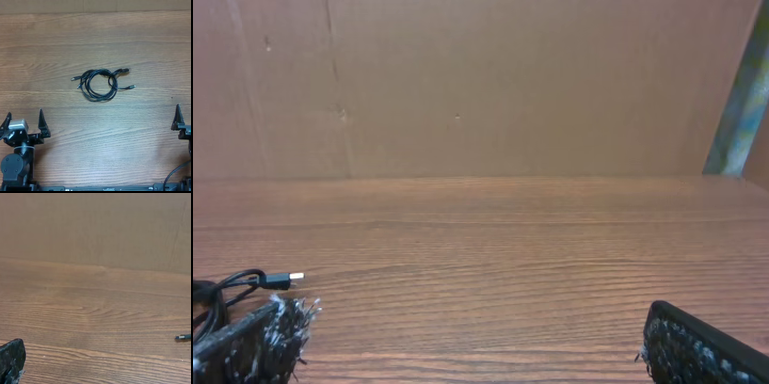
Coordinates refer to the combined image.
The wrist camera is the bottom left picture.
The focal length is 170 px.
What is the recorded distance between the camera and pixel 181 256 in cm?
56.7

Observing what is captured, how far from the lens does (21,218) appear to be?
1.987 feet

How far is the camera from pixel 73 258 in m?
0.64

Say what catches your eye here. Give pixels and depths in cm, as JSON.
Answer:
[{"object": "brown cardboard wall", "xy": [111, 229], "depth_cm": 56.8}]

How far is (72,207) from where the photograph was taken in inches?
21.94

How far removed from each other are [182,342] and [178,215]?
0.40 m

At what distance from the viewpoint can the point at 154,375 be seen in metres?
0.26

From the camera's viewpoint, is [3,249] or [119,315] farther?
[3,249]

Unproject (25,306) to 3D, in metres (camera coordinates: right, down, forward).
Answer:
(-0.159, 0.042, 0.413)

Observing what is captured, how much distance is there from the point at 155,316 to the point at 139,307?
0.04m

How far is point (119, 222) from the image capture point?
1.810 ft

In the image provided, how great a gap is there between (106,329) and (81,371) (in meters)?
0.10

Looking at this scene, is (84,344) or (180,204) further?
(180,204)

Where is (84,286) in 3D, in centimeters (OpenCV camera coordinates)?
(-3.1, -0.5, 49.8)

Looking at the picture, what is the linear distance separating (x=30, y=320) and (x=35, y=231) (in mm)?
371

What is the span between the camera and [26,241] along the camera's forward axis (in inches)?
25.29

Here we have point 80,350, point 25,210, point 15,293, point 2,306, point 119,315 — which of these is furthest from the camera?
point 25,210

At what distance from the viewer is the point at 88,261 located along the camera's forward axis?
0.64 m
